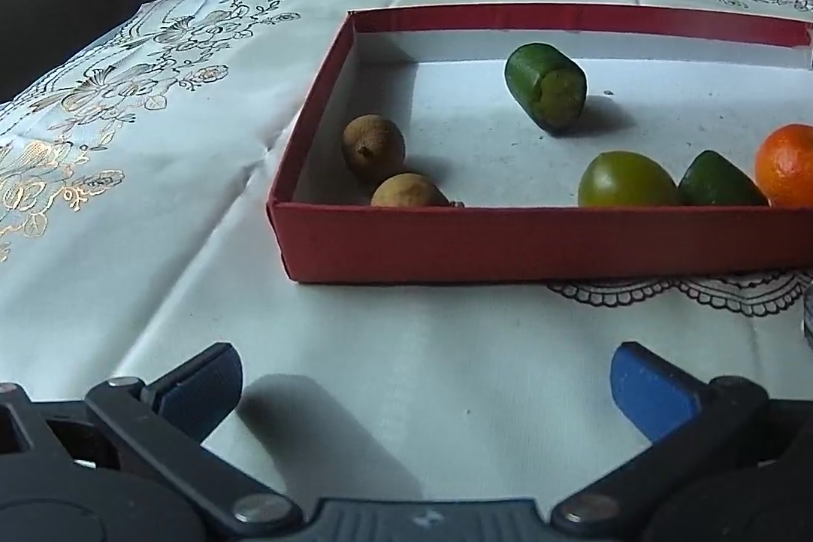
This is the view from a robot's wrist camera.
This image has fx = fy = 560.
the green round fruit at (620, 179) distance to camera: 17.2 centimeters
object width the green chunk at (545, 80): 4.2 centimeters
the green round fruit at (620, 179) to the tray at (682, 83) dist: 15.9 centimeters
